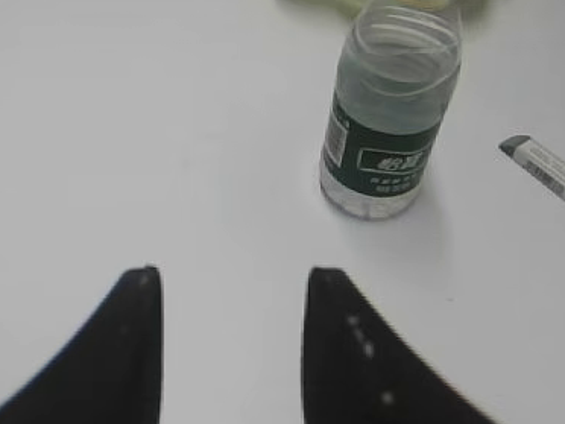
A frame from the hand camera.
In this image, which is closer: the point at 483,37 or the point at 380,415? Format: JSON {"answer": "point at 380,415"}
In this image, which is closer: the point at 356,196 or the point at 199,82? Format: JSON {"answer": "point at 356,196"}
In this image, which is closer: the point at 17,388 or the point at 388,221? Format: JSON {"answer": "point at 17,388"}
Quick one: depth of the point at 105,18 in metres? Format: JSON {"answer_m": 0.515}
